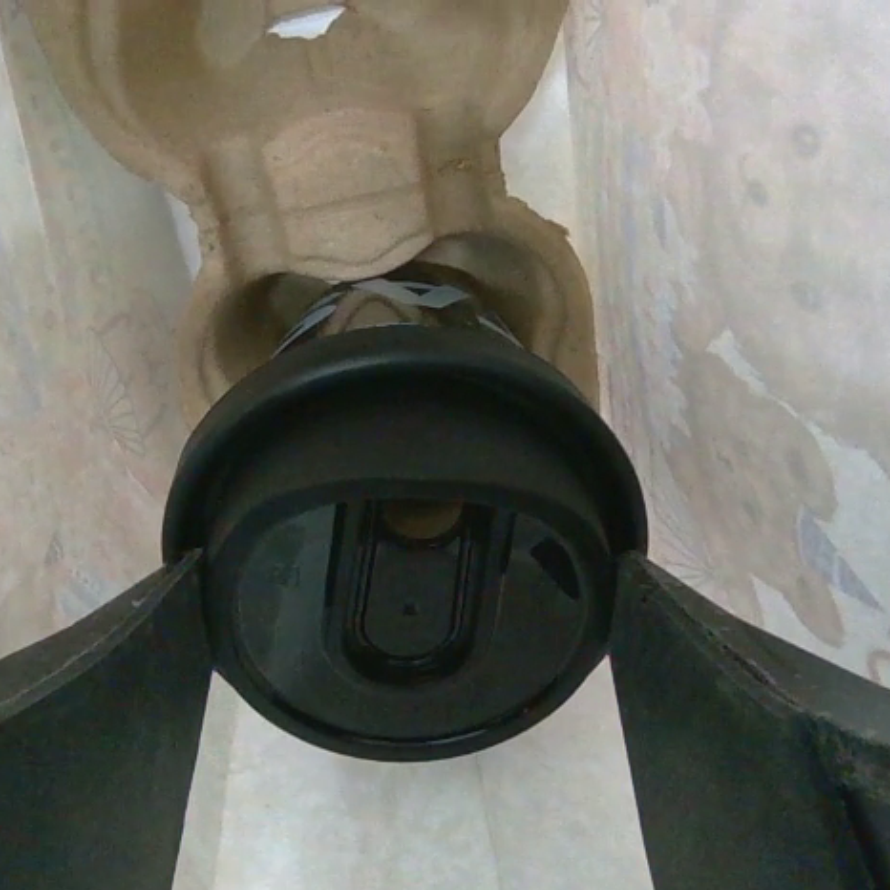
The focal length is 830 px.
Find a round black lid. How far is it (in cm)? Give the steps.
Location: (398, 411)
Edges: (239, 690), (569, 388)
Span in the image = sqrt((569 - 239)^2 + (690 - 388)^2) = 447 px
Physical span ≈ 7.6 cm
Distance from the camera = focal length * physical span / span in the image = 830 * 7.6 / 447 = 14.1 cm
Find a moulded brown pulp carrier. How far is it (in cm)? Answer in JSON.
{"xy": [360, 153], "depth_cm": 21.7}
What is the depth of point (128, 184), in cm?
21.9
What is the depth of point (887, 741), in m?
0.065
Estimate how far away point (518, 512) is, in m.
0.134
